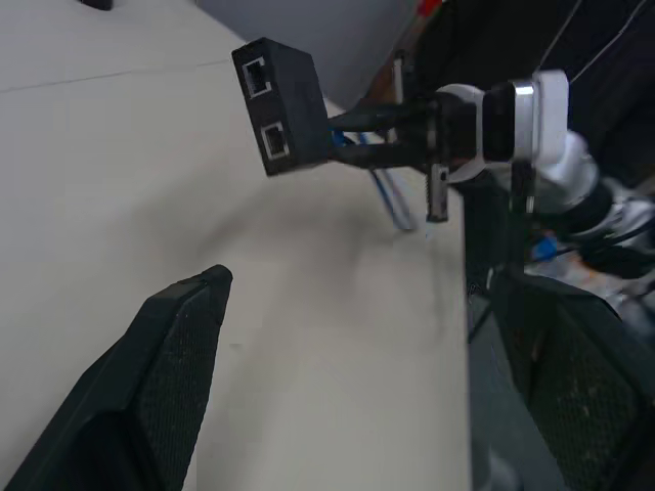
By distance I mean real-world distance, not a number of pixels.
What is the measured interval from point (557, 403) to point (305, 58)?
18.9 cm

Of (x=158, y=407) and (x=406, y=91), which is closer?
(x=158, y=407)

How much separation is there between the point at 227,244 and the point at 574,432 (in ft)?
0.752

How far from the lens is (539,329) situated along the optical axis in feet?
0.252

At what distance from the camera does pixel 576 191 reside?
334 millimetres

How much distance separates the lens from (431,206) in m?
0.257

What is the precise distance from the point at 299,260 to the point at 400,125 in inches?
4.63

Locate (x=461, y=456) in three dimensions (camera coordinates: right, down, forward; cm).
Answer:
(8.3, 13.1, 25.0)

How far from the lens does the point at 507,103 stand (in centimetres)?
24.0

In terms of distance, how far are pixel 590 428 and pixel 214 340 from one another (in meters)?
0.073

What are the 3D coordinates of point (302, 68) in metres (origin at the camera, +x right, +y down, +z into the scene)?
(-0.012, -0.089, 0.199)

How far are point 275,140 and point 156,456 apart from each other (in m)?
0.150

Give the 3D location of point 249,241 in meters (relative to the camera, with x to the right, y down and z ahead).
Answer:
(-0.054, -0.004, 0.281)

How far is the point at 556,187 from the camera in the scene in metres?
0.321

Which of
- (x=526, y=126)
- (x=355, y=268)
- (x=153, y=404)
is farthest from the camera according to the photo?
(x=355, y=268)

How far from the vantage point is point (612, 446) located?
59mm

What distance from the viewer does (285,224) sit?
1.048ft

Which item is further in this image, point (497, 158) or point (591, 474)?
point (497, 158)

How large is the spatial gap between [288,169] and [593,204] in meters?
0.296

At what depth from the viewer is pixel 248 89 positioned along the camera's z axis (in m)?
0.185

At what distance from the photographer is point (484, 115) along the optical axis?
9.86 inches

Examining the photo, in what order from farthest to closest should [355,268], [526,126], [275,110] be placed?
1. [355,268]
2. [526,126]
3. [275,110]

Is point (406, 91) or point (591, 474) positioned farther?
point (406, 91)
